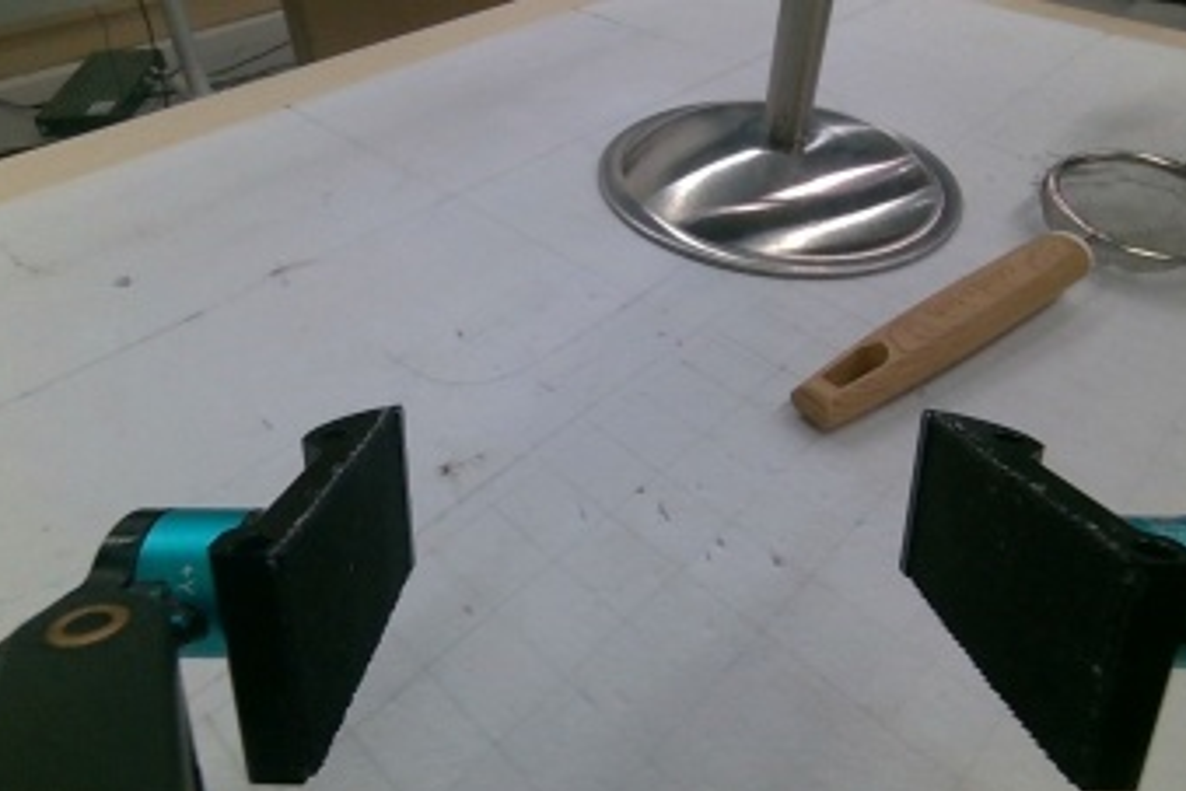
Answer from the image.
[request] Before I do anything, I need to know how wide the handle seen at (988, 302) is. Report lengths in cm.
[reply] 2.1
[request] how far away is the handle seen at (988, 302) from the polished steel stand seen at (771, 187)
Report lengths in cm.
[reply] 10.3
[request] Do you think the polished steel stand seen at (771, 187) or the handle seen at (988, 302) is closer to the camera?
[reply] handle
